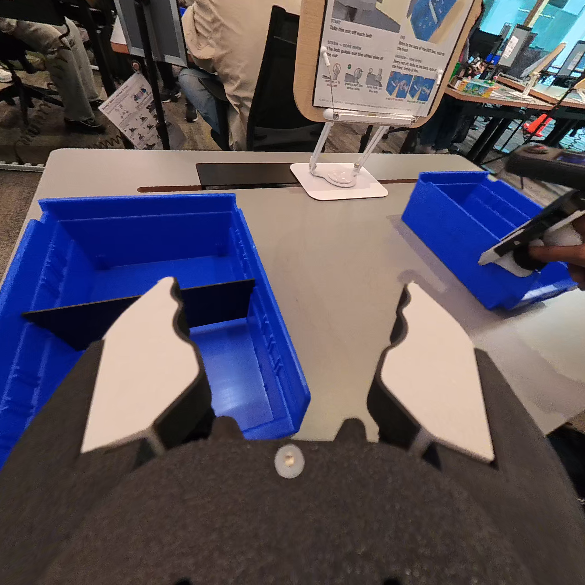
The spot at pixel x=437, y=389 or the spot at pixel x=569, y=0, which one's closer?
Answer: spot at pixel x=437, y=389
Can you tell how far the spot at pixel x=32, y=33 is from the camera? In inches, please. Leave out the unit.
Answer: 59.9
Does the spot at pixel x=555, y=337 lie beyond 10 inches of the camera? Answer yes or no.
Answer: yes
